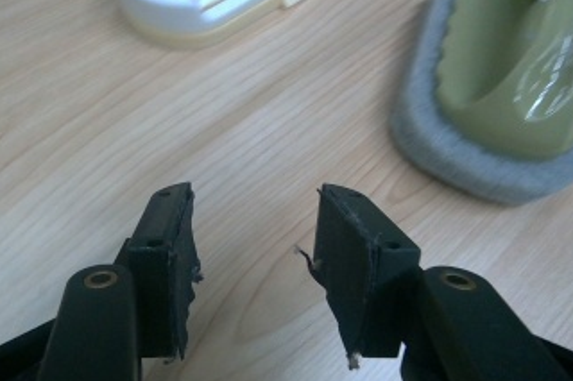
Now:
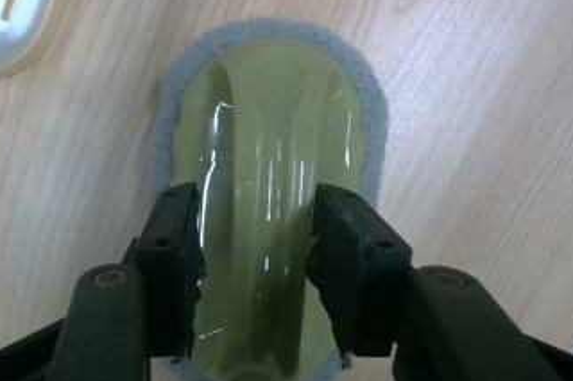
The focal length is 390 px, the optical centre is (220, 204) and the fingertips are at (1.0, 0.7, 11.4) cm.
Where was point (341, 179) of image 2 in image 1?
[417, 156]
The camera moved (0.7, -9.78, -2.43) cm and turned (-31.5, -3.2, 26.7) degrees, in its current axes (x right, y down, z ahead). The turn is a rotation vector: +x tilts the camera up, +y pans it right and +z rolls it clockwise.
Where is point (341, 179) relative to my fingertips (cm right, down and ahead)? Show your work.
In image 1: (417, 156)
Lens distortion: small
With the camera's turn undone = (417, 156) rotated by (31.5, 3.2, -26.7) degrees = (400, -247)
Shift in y = -247 - 179 = -426 px
Pixels from centre = -247 - 204 = -451 px
Depth = (focal length * move down - pixels from centre * move ahead) / shift = (390 * (-9.78) - (-451) * (-2.43)) / (-426) = (-3814.2 - 1095.93) / (-426) = -4910.13 / (-426) = 11.5 cm
Right of the camera = (x - centre x) * depth / focal length = (341 - 220) * 11.5 / 390 = 3.6 cm
Down from the camera = (y - centre y) * depth / focal length = (179 - 204) * 11.5 / 390 = -0.7 cm
Offset = (right, down, depth) - fingertips = (3.6, -0.7, 11.5) - (1.0, 0.7, 11.4) = (2.6, -1.4, 0.1) cm
Would the fingertips close on that exact spot? maybe
